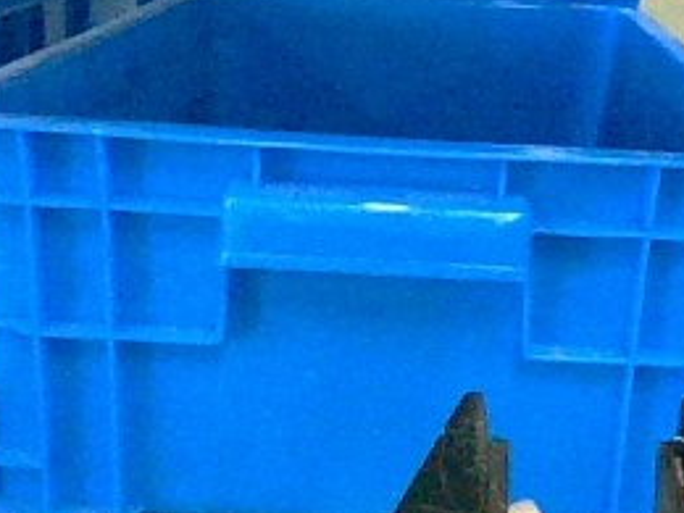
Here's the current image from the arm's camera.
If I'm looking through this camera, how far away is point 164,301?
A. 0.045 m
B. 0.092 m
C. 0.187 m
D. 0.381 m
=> D. 0.381 m
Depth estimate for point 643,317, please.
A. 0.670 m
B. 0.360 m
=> B. 0.360 m
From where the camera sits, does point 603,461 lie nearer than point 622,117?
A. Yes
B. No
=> A. Yes
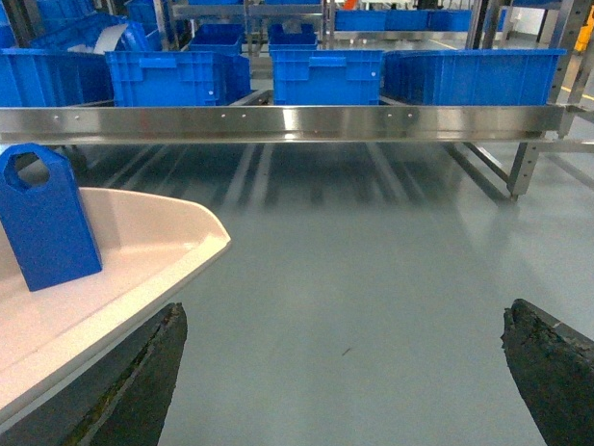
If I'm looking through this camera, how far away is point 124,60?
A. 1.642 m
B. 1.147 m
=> B. 1.147 m
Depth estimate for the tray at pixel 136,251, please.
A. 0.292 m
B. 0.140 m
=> A. 0.292 m
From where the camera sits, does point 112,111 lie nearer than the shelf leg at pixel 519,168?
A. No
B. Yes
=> B. Yes
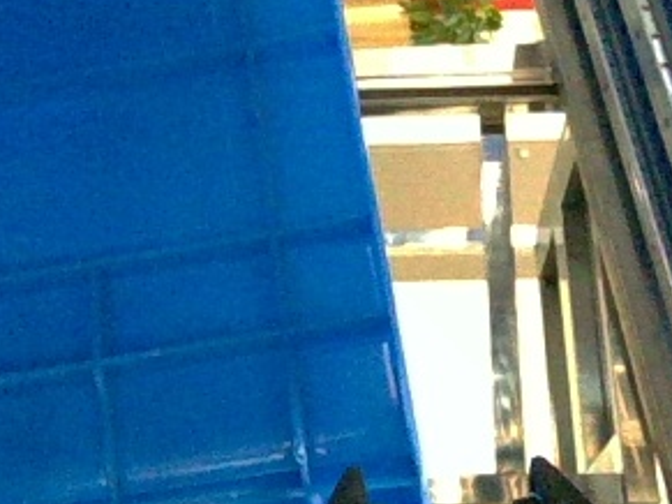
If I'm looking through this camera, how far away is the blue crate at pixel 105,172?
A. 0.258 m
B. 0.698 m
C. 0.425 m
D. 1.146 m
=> A. 0.258 m
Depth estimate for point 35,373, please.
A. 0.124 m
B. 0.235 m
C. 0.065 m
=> B. 0.235 m
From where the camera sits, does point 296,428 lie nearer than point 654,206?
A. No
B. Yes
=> B. Yes
